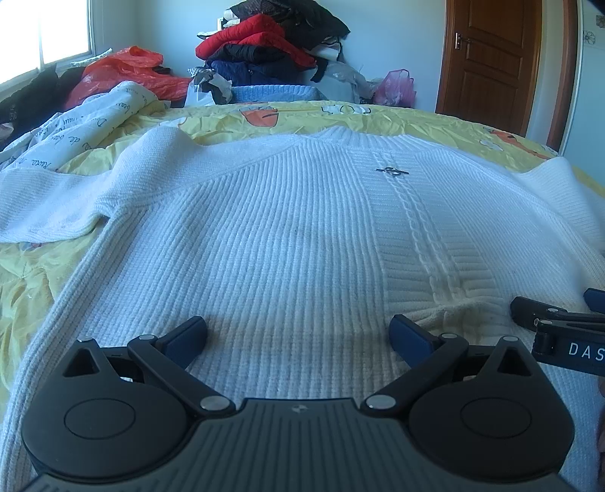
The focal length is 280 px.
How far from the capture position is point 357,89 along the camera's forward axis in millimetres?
1614

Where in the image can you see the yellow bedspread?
(30, 273)

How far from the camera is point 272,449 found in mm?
45

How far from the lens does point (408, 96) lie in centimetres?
171.8

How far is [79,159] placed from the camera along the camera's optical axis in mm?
292

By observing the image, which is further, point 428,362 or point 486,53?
point 486,53

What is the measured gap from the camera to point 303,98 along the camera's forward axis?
0.619 metres

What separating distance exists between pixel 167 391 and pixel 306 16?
6.913ft

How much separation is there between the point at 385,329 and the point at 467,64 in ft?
8.486

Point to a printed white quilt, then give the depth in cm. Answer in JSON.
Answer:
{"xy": [76, 125], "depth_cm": 32.8}

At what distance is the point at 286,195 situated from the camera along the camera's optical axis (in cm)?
21.1

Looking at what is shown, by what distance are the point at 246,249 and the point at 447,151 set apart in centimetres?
27.9

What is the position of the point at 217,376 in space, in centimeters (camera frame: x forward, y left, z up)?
(10.7, 3.3, -5.1)

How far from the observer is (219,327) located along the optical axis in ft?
0.414

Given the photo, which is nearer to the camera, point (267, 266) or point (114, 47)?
point (267, 266)

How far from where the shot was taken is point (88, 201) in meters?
0.225

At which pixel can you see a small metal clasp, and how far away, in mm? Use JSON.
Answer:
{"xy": [391, 171], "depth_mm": 247}

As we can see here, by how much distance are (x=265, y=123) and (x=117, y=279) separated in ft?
1.059

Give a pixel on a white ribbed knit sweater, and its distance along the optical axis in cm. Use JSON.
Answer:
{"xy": [287, 235], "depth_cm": 17.5}

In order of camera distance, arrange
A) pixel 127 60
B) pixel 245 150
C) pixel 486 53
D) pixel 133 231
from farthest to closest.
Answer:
pixel 486 53
pixel 127 60
pixel 245 150
pixel 133 231

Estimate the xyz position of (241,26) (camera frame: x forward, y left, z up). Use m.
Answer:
(1.189, 0.321, 1.286)
